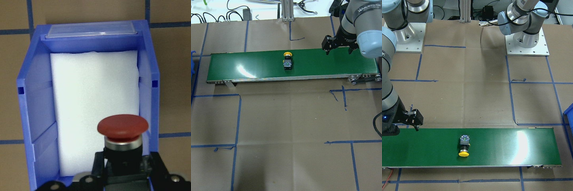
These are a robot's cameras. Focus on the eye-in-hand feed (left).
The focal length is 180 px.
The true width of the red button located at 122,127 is 4.0 centimetres.
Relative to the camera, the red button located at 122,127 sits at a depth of 13.8 centimetres.
